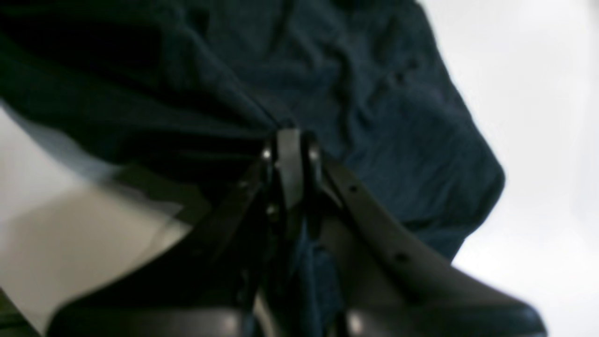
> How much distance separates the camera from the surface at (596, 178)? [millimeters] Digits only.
197
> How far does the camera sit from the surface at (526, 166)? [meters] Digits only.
0.192
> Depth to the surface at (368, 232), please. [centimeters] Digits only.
6.4
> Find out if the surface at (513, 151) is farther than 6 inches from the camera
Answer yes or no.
yes
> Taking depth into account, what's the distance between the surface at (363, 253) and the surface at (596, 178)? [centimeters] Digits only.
25.5
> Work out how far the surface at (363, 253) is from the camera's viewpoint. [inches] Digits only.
2.5
